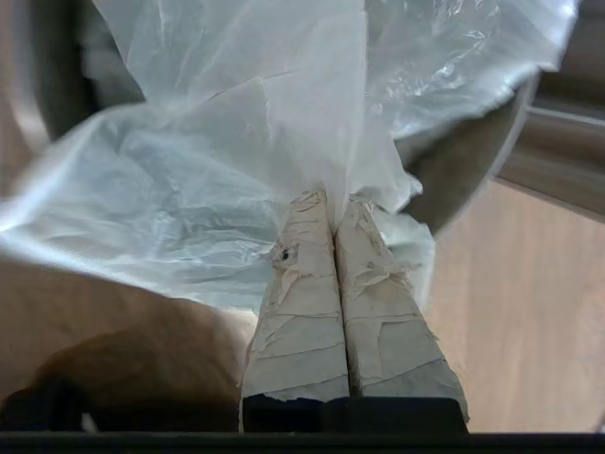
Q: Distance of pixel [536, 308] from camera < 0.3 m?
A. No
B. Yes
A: A. No
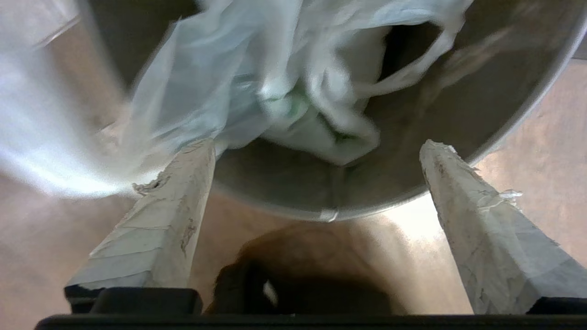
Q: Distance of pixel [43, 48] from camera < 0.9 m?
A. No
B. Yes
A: B. Yes
